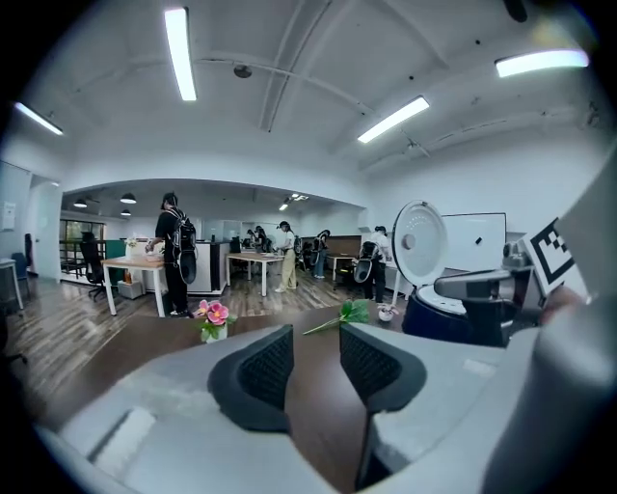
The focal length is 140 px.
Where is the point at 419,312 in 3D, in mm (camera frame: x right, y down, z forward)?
(227, 128, 259)

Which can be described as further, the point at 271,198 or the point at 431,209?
the point at 271,198

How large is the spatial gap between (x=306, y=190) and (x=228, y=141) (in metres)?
1.804

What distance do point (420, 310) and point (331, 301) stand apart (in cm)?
240.4

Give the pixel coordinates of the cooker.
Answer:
(444, 319)

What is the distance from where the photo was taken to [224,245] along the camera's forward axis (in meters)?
2.622

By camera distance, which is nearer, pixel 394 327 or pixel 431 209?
pixel 431 209

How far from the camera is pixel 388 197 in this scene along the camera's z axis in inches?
117.46

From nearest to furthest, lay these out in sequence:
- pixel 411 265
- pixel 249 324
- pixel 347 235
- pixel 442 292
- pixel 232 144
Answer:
pixel 442 292
pixel 411 265
pixel 249 324
pixel 232 144
pixel 347 235

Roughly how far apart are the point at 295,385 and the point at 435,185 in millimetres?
3212

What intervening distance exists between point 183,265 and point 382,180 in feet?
13.427

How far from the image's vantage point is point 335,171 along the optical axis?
10.045ft

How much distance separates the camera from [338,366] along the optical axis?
323mm

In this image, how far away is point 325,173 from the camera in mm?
2990

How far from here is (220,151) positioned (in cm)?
209.2

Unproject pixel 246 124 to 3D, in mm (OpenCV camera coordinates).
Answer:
(-1283, -2437, 2103)

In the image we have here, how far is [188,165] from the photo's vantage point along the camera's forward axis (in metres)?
1.914

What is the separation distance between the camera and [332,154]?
2.939 meters
